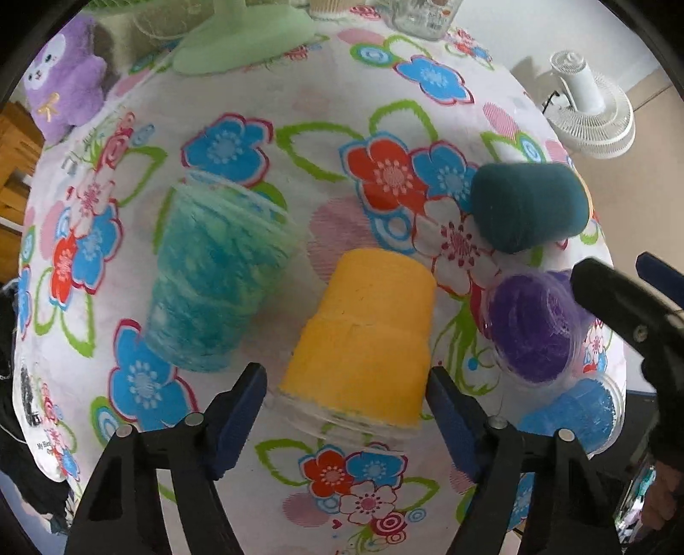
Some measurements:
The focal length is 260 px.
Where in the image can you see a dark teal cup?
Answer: column 526, row 209
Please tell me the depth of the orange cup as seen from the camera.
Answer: About 9.7 cm.
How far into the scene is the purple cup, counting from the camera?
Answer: 13.4 cm.
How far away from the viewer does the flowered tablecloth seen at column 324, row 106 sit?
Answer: About 17.1 cm from the camera.
